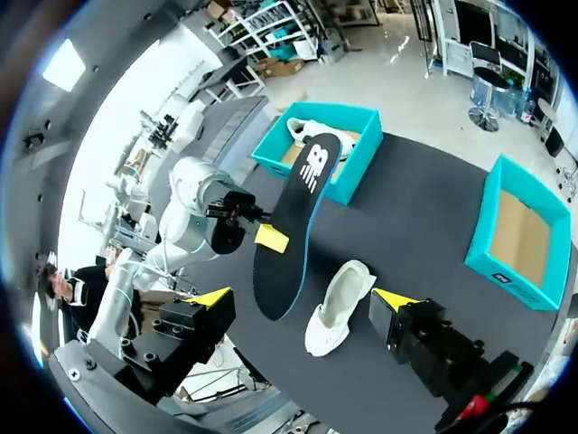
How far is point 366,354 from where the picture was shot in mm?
406

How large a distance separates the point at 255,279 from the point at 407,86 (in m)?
2.465

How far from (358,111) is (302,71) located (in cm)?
300.7

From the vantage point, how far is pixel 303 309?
1.746 ft

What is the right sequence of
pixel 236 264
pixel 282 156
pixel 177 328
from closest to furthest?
pixel 177 328 → pixel 236 264 → pixel 282 156

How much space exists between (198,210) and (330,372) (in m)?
0.552

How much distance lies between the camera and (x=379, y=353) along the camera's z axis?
39.1 cm

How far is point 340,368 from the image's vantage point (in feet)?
1.373

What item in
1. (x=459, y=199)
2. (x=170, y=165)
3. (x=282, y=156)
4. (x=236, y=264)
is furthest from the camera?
(x=170, y=165)

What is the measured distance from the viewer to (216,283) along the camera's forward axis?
733mm

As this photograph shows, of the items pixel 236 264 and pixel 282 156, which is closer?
pixel 236 264

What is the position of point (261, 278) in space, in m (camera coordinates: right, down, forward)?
(-0.060, 0.081, 0.258)

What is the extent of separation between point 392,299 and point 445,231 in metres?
0.485

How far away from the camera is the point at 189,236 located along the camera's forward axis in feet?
1.155

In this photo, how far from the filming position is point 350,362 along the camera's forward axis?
0.415m

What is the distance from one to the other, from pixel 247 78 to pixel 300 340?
4.136m

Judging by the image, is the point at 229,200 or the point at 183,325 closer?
the point at 183,325

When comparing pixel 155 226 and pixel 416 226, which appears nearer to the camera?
pixel 416 226

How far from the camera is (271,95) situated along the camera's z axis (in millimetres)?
2618

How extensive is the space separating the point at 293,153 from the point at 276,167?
0.171m

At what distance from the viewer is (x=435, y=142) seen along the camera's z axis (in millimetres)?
1248

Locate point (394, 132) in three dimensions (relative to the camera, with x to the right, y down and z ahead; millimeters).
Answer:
(829, -822, 1453)

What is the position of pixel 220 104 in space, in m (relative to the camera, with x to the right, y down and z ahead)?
(-0.820, -1.172, 1.491)
